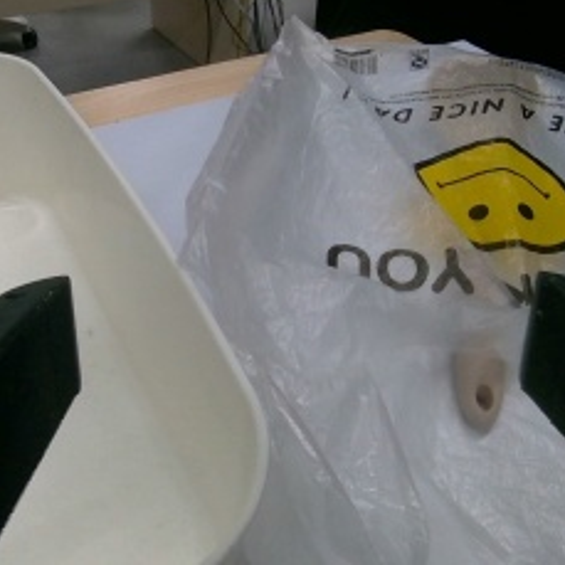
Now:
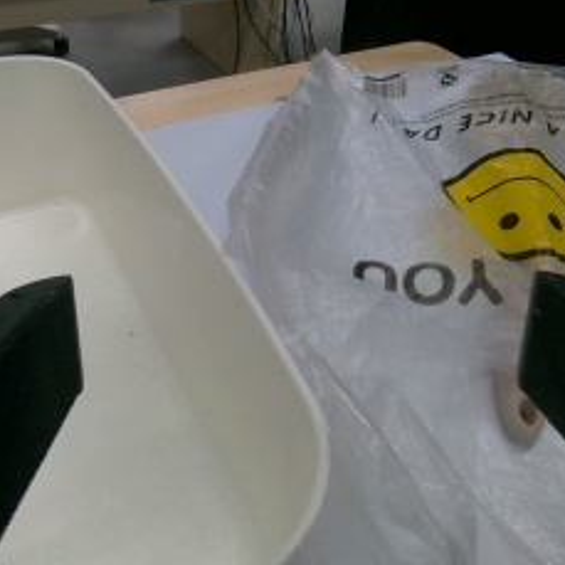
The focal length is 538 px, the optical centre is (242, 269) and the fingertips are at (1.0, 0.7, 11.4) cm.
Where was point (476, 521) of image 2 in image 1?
[434, 507]
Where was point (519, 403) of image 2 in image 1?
[475, 389]
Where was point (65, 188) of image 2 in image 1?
[20, 188]
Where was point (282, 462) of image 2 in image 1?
[233, 459]
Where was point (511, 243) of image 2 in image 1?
[482, 233]
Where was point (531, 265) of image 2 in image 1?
[501, 256]
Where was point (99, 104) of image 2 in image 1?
[50, 102]
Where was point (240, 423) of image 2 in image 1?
[197, 420]
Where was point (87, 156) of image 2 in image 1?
[42, 154]
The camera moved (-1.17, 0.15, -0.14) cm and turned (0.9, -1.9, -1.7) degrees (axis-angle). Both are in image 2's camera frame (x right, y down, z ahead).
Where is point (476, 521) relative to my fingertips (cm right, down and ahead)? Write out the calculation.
In image 1: (434, 507)
Lens distortion: small
Without the rotation = (434, 507) rotated by (-0.9, 1.9, 1.7) degrees = (448, 526)
Shift in x = 448 − 476 = -28 px
Pixels from centre = 448 − 242 = 206 px
Depth = (focal length × move right − pixels from centre × move ahead) / shift = (538 × (-1.17) − 206 × (-0.14)) / (-28) = (-629.46 − (-28.84)) / (-28) = -600.62 / (-28) = 21.5 cm
Right of the camera = (x − centre x) × depth / focal length = (476 − 242) × 21.5 / 538 = 9.4 cm
Down from the camera = (y − centre y) × depth / focal length = (521 − 269) × 21.5 / 538 = 10.1 cm
From the fingertips = (right, down, depth) − fingertips = (9.4, 10.1, 21.5) − (1.0, 0.7, 11.4) = (8.4, 9.4, 10.1) cm
Would closing now pinch that exact spot? no
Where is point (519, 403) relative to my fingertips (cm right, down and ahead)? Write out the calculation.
In image 1: (475, 389)
Lens distortion: small
Without the rotation = (475, 389) rotated by (-0.9, 1.9, 1.7) degrees = (494, 407)
Shift in x = 494 − 519 = -25 px
Pixels from centre = 494 − 242 = 252 px
Depth = (focal length × move right − pixels from centre × move ahead) / shift = (538 × (-1.17) − 252 × (-0.14)) / (-25) = (-629.46 − (-35.28)) / (-25) = -594.18 / (-25) = 23.8 cm
Right of the camera ≈ 12.4 cm
Down from the camera ≈ 6.0 cm
From the fingertips = (right, down, depth) − fingertips = (12.4, 6.0, 23.8) − (1.0, 0.7, 11.4) = (11.4, 5.3, 12.4) cm
Would closing now pinch that exact spot? no
